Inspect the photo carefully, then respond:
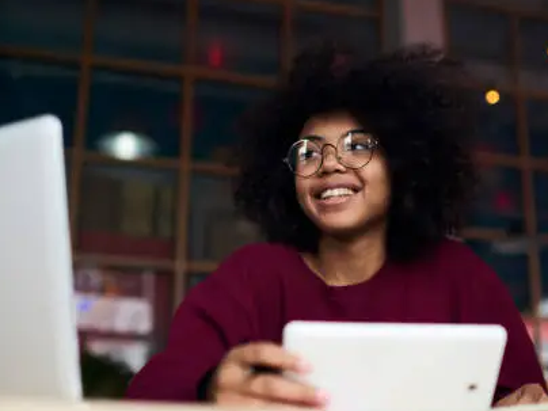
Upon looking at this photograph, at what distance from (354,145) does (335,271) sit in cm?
24

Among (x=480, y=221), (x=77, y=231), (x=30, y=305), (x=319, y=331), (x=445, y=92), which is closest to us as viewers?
(x=30, y=305)

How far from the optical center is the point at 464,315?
1263 mm

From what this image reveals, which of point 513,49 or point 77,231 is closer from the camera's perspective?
point 77,231

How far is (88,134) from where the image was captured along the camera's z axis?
257 centimetres

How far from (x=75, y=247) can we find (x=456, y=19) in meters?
1.99

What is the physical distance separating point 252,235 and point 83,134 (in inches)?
28.1

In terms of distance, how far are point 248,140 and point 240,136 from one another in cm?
5

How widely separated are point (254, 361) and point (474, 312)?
71cm

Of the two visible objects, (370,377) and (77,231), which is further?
(77,231)

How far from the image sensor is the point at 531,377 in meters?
1.18

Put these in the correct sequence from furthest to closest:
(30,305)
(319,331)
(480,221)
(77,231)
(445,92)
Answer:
(480,221), (77,231), (445,92), (319,331), (30,305)

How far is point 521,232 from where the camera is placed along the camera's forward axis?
298 centimetres

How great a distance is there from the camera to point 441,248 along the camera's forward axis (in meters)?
1.38

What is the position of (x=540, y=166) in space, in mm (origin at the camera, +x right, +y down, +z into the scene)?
(1157, -170, 3086)

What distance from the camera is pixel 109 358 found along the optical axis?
2145mm

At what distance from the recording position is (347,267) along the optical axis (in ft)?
4.31

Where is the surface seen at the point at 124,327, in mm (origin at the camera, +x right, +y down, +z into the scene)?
(-516, 420, 2435)

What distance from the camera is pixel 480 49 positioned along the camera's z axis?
326cm

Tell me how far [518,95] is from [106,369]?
7.01 ft

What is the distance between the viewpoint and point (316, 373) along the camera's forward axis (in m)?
0.59

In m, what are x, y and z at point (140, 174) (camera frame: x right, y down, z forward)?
(-0.49, -0.11, 2.61)

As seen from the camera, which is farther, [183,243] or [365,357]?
[183,243]
